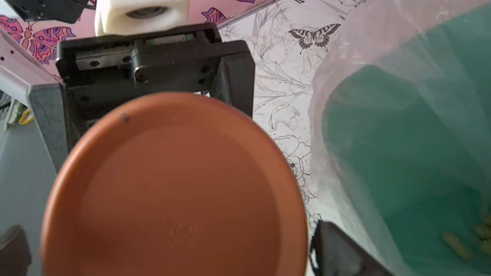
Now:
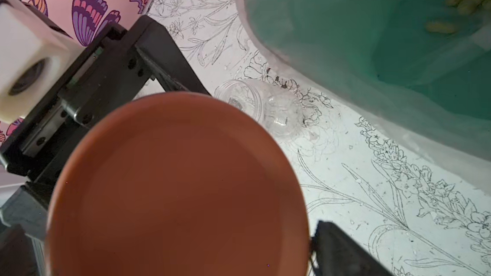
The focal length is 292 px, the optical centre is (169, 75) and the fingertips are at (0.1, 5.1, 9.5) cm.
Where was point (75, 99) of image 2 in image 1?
[145, 56]
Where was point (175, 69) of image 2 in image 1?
[239, 101]
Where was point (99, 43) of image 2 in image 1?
[194, 32]
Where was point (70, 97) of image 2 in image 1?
[142, 51]
